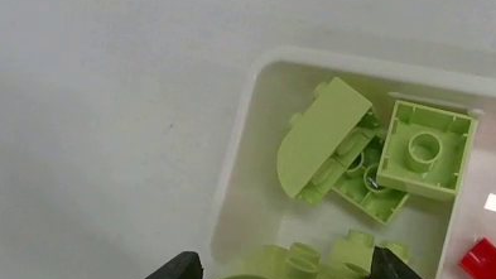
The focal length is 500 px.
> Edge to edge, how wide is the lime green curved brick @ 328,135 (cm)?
3.0 cm
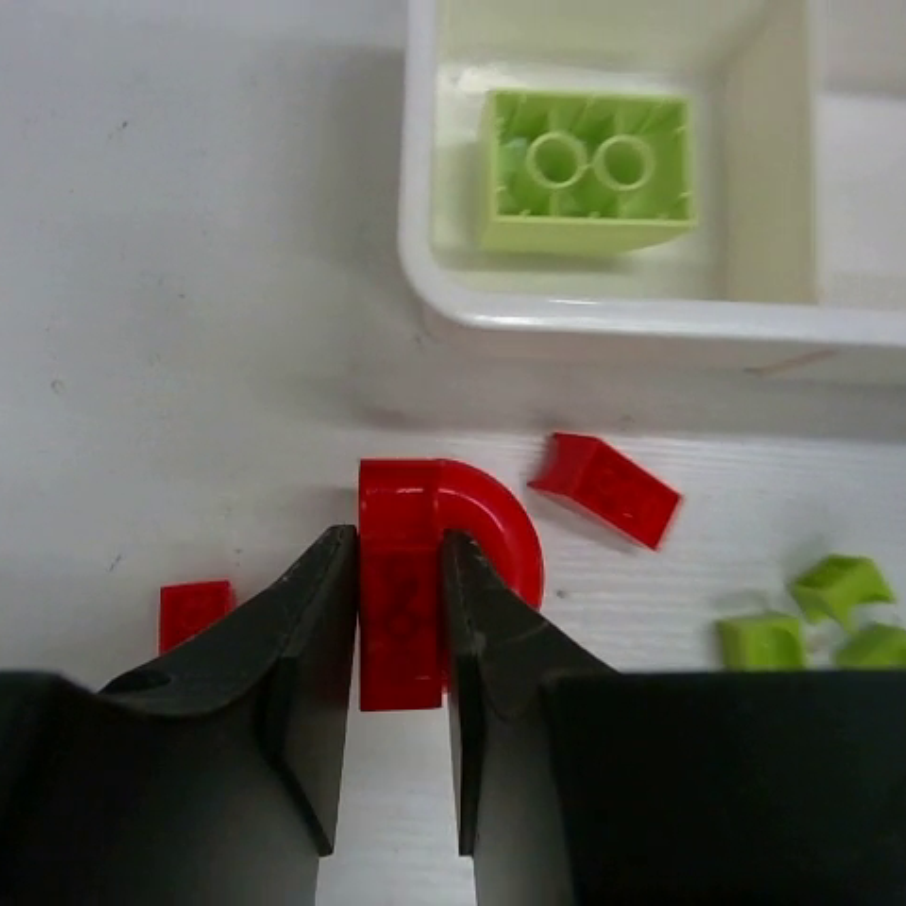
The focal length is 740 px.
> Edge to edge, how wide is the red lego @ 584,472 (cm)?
1.6 cm
